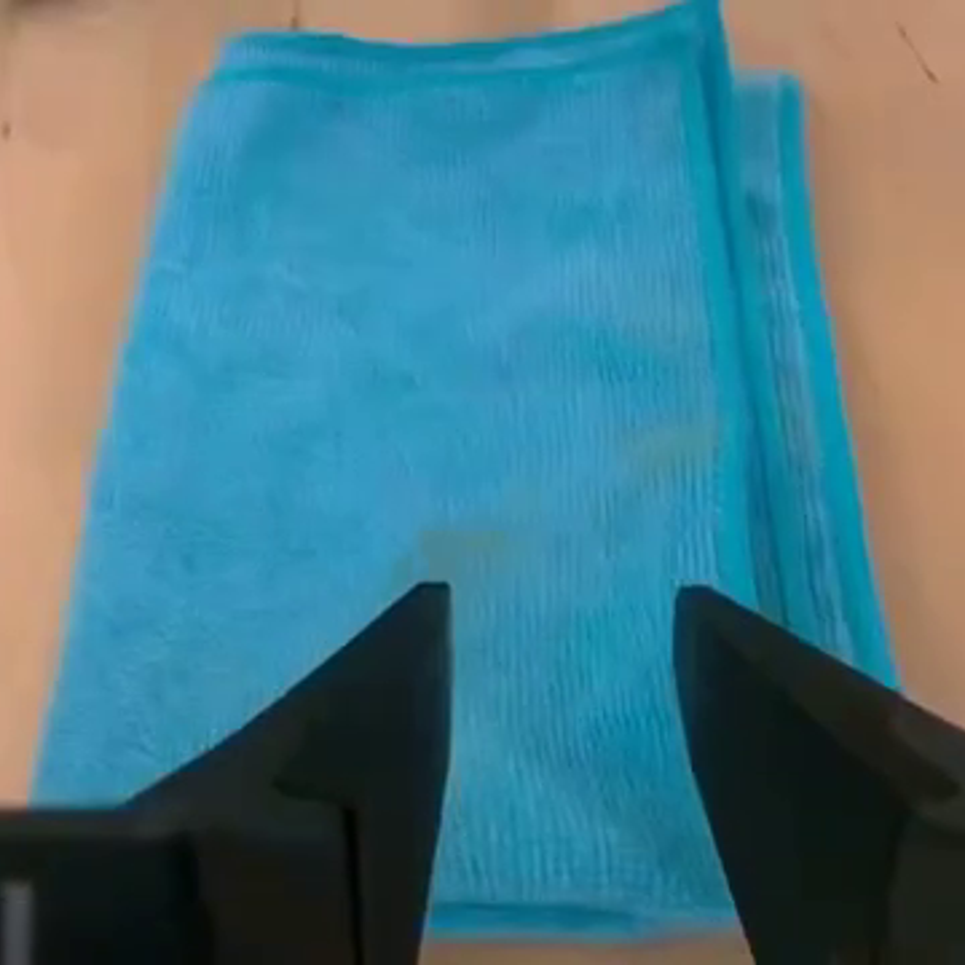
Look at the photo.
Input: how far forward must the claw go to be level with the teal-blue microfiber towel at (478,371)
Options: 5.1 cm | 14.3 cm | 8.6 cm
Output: 8.6 cm
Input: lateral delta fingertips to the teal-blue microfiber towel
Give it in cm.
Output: 1.5 cm to the left
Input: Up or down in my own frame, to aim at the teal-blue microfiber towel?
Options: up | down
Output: up
